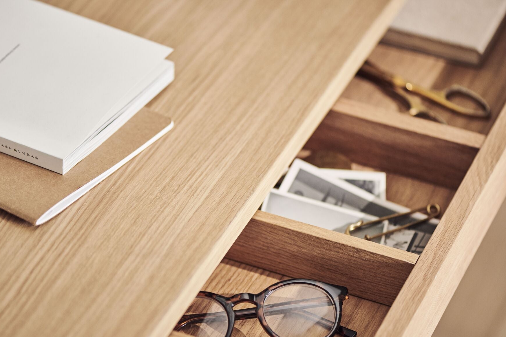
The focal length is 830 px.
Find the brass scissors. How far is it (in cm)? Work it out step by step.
Position in the image: (426, 93)
Edge pixels: (358, 74), (489, 115)
Apparent size = √((489 − 358)² + (115 − 74)²) = 137 px
Physical size ≈ 10.9 cm
Distance from the camera = focal length × physical size / apparent size = 830 × 10.9 / 137 = 66.0 cm
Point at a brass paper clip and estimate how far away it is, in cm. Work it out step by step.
Position in the image: (425, 209)
Edge pixels: (345, 233), (441, 209)
Apparent size = √((441 − 345)² + (233 − 209)²) = 99 px
Physical size ≈ 6.9 cm
Distance from the camera = focal length × physical size / apparent size = 830 × 6.9 / 99 = 57.8 cm
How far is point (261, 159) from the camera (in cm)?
51.2
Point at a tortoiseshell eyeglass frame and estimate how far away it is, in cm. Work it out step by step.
Position in the image: (260, 315)
Edge pixels: (185, 315), (341, 311)
Apparent size = √((341 − 185)² + (315 − 311)²) = 156 px
Physical size ≈ 9.5 cm
Distance from the camera = focal length × physical size / apparent size = 830 × 9.5 / 156 = 50.5 cm
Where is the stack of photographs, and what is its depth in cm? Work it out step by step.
Position in the image: (345, 204)
Edge pixels: (280, 184), (432, 230)
Apparent size = √((432 − 280)² + (230 − 184)²) = 159 px
Physical size ≈ 11.3 cm
Distance from the camera = focal length × physical size / apparent size = 830 × 11.3 / 159 = 59.0 cm
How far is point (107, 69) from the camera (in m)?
0.526
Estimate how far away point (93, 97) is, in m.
0.510
